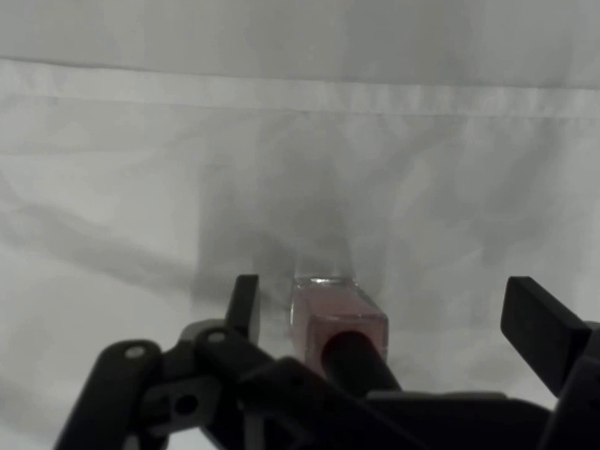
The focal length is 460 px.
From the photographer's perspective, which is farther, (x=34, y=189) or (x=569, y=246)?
(x=569, y=246)

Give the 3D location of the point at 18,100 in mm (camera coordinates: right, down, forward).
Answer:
(-100, -44, 162)

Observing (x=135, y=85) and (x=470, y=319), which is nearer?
(x=135, y=85)

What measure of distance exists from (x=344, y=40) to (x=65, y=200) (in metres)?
0.120

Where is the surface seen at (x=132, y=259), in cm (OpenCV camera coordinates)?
(-6.6, 1.4, 17.9)

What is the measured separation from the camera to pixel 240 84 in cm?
17.0

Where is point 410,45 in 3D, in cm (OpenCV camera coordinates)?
(4.2, -6.8, 17.5)

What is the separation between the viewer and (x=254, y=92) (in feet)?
0.562

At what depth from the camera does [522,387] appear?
215 mm

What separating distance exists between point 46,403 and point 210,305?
0.258 ft

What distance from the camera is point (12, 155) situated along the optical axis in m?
0.166

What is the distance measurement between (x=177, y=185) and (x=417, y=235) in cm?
10.0

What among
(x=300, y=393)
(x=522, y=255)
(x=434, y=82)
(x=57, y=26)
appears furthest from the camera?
(x=522, y=255)

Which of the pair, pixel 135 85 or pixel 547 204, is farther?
pixel 547 204

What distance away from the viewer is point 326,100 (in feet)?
0.574

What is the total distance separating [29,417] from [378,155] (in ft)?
0.586

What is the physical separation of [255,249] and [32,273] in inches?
3.38

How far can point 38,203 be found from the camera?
0.558 feet

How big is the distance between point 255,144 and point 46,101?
7.5 cm

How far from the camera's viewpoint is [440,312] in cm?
20.1

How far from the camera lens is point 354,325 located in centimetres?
14.8

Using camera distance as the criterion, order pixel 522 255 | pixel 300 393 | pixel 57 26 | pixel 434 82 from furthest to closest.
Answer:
pixel 522 255
pixel 434 82
pixel 57 26
pixel 300 393

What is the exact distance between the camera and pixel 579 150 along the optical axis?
19.3 centimetres
